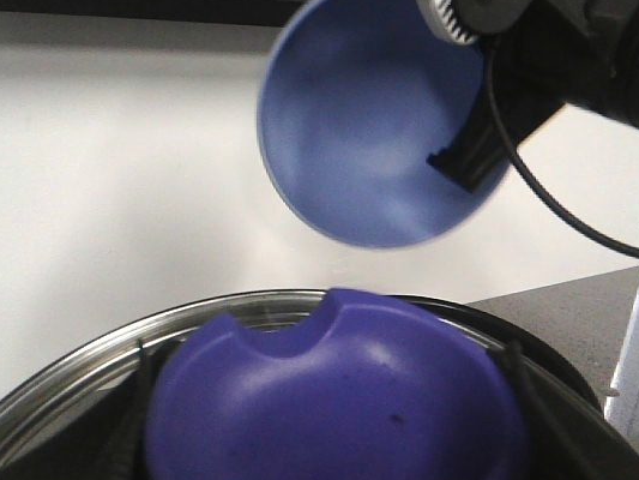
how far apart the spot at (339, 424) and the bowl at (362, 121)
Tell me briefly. Somewhere around 10.4 in.
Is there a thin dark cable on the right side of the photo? Yes, a thin dark cable curves across the right side.
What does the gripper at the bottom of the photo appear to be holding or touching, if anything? A glossy purple-blue object with a notched top
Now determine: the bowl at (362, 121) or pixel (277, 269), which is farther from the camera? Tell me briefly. The farther one is pixel (277, 269).
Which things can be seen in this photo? In view are a round blue cup-like object, black mechanical parts with a cable, a round shape with a metallic rim, a glossy purple-blue object and a pale background surface.
